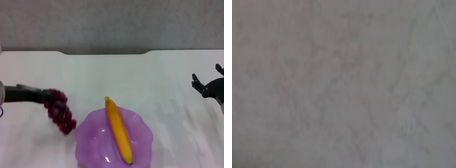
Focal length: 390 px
| the spot at pixel (256, 107) camera range (centimeters) | 54.4 |
| the spot at pixel (304, 98) depth estimate (centimeters) | 52.6 |
| the spot at pixel (342, 119) observed depth (centimeters) | 51.6 |
| the spot at pixel (356, 0) depth value (centimeters) | 49.3 |
| the spot at pixel (263, 141) depth estimate (centimeters) | 54.7 |
